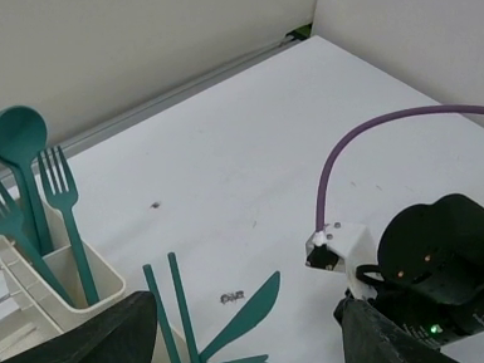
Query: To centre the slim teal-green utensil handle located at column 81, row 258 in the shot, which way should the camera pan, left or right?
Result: left
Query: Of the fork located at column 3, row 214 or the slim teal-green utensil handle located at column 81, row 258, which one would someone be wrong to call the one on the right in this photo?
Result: the fork
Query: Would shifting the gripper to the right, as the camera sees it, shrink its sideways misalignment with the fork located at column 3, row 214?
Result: no
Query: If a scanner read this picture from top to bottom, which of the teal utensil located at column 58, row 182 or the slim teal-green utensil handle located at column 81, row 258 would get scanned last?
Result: the slim teal-green utensil handle
